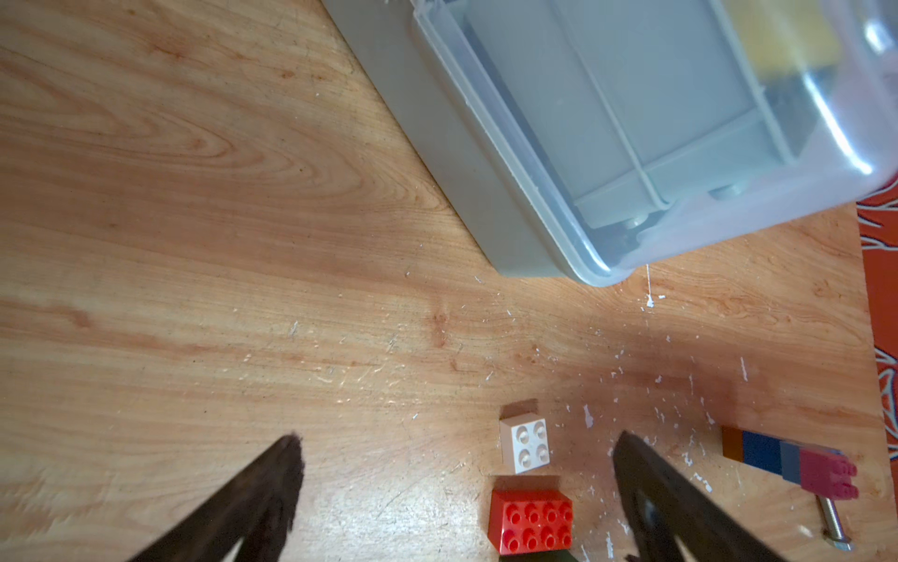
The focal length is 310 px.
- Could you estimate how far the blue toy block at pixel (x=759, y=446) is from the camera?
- ~13 inches
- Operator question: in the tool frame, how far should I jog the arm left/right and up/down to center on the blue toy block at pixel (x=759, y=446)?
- 12 inches right, 8 inches down
